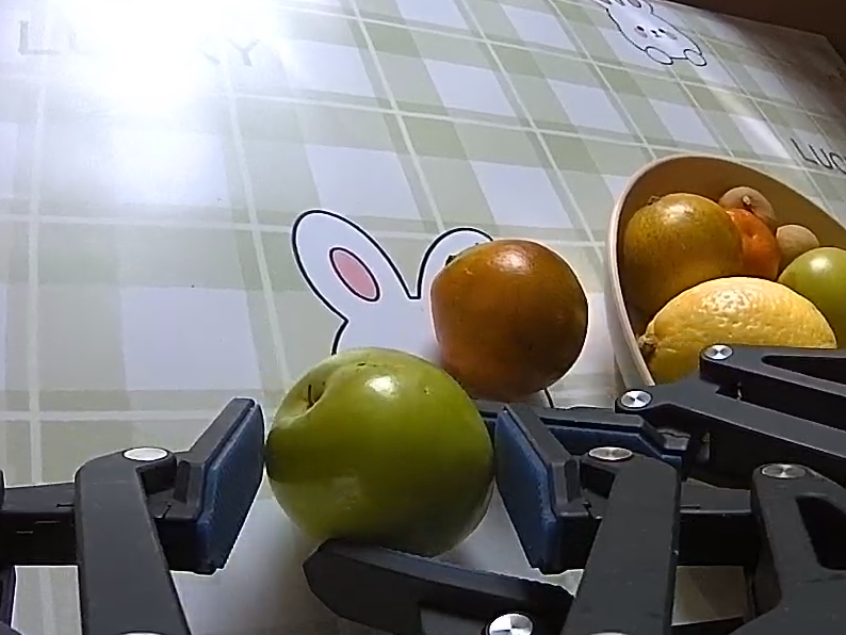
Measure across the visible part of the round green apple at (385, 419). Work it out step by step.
Physical size ≈ 3.7 cm
Edge pixels: (368, 541), (395, 351)
Apparent size = √((395 − 368)² + (541 − 351)²) = 192 px
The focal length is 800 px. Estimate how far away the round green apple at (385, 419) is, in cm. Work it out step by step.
Depth = focal length × physical size / apparent size = 800 × 3.7 / 192 = 15.4 cm
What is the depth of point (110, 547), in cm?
7.7
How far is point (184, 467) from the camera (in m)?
0.113
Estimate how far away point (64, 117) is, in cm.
23.5
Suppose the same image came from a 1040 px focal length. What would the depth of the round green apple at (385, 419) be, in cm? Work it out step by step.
Depth = focal length × physical size / apparent size = 1040 × 3.7 / 192 = 20.0 cm
